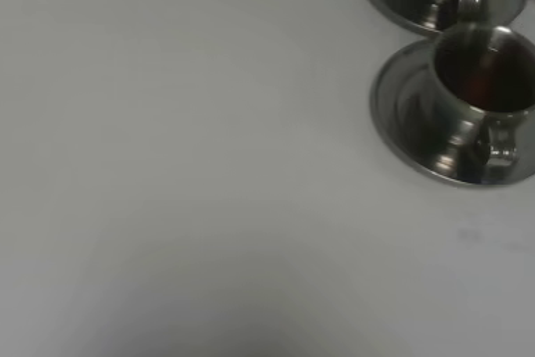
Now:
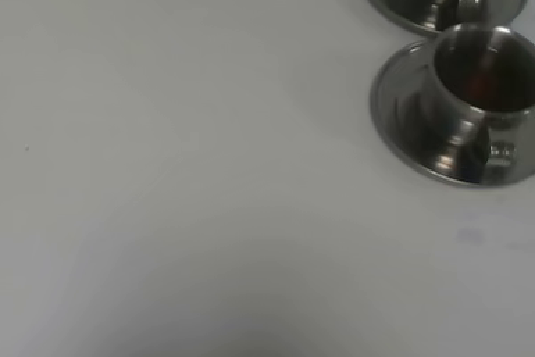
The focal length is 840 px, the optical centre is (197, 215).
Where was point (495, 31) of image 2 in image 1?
[495, 30]
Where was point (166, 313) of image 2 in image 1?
[165, 314]
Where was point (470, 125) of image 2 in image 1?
[470, 125]
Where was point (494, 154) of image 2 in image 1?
[494, 154]
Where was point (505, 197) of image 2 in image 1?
[505, 198]
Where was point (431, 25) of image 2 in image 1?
[431, 25]
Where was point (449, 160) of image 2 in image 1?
[449, 160]
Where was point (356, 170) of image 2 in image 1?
[356, 170]
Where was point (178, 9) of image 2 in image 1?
[177, 8]
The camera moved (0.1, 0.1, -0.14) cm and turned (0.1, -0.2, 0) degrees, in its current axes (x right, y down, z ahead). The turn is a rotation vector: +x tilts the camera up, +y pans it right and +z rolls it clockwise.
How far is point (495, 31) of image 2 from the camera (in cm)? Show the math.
Same point in image 1: (495, 30)
Lens distortion: small
Corrected for the turn = (495, 30) rotated by (-0.1, 0.2, 0) degrees = (498, 31)
Shift in x = 498 - 495 = 3 px, too small to triangulate
Depth ≈ 45.6 cm
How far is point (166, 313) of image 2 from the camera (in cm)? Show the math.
Same point in image 1: (165, 314)
Lens distortion: small
Corrected for the turn = (165, 314) rotated by (-0.1, 0.2, 0) degrees = (168, 315)
Shift in x = 168 - 166 = 2 px, too small to triangulate
Depth ≈ 41.0 cm
